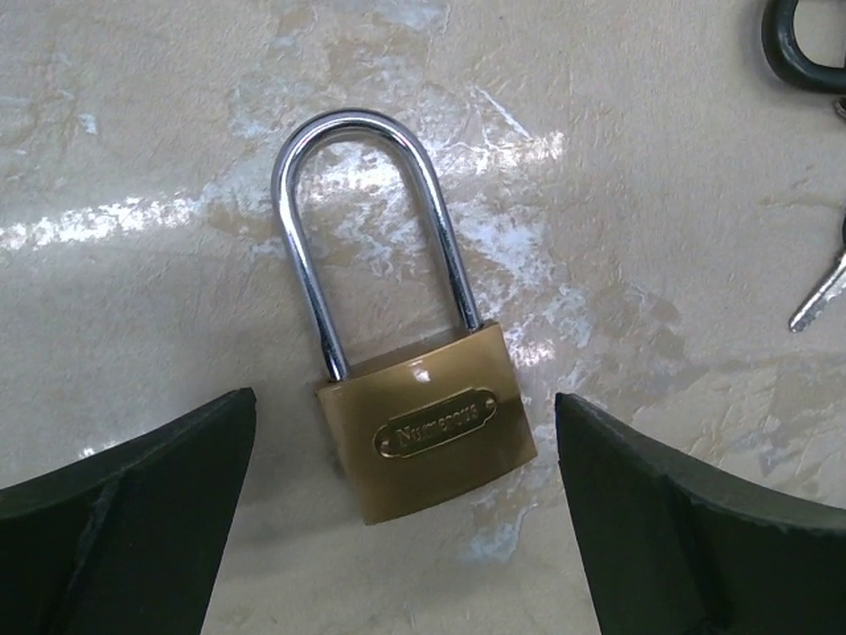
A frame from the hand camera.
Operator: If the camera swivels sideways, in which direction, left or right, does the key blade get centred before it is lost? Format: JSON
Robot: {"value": "right"}
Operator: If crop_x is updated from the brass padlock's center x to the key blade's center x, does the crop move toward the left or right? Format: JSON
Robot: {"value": "right"}
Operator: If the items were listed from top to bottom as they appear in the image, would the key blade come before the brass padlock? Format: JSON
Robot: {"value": "yes"}
